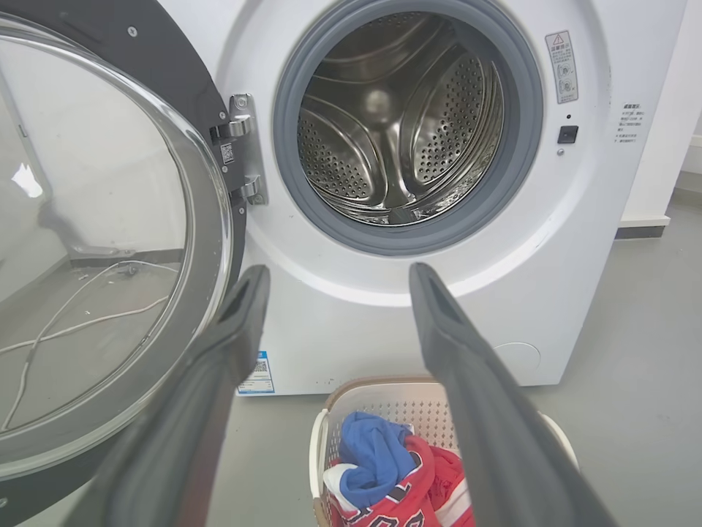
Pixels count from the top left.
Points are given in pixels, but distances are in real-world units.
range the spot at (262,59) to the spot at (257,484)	61.6 cm
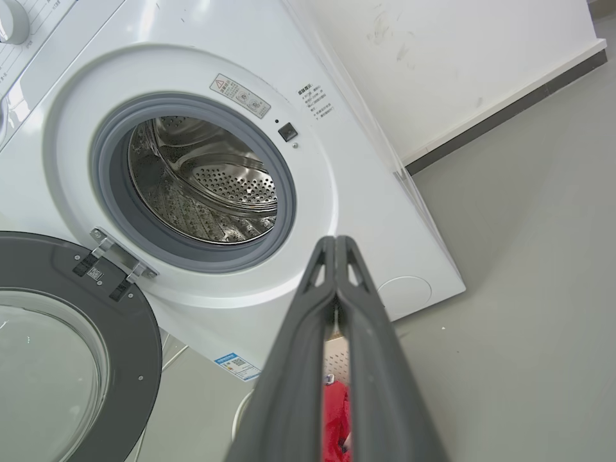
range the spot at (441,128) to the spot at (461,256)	49.7 cm
